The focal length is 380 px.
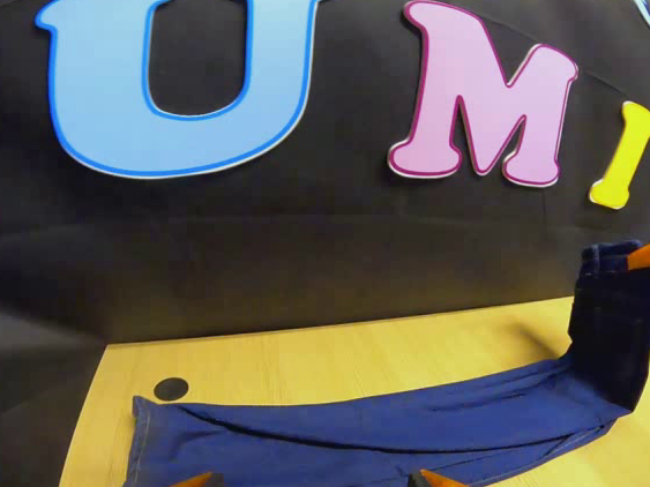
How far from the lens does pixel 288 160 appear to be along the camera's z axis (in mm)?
457

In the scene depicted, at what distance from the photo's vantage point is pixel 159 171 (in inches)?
16.10

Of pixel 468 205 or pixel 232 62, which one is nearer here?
pixel 232 62

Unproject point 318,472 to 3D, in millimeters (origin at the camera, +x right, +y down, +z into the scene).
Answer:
(-8, 298, 357)

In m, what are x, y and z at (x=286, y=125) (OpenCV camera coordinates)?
(-0.044, -0.160, 0.420)

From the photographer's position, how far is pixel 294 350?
607mm

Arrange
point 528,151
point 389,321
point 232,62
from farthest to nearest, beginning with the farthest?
point 389,321 → point 528,151 → point 232,62

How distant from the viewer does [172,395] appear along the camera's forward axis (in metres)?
0.481

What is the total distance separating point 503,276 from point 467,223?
0.627 feet

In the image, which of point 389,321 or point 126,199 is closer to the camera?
point 126,199

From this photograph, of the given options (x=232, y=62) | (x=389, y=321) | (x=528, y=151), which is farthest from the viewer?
(x=389, y=321)

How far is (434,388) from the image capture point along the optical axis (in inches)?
19.86

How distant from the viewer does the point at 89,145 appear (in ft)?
1.170

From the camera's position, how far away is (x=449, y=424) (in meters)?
0.439

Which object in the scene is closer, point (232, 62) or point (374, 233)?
point (232, 62)

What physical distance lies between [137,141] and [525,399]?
0.676 m

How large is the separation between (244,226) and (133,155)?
0.611ft

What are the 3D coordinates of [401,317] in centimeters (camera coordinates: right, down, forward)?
(14.8, 16.0, 70.1)

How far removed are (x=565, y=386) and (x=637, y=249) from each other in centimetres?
29.4

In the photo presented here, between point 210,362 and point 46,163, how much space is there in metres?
0.433

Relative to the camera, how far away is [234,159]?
1.402 ft

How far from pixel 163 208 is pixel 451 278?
1.617 feet

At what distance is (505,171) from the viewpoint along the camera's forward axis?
0.522 m
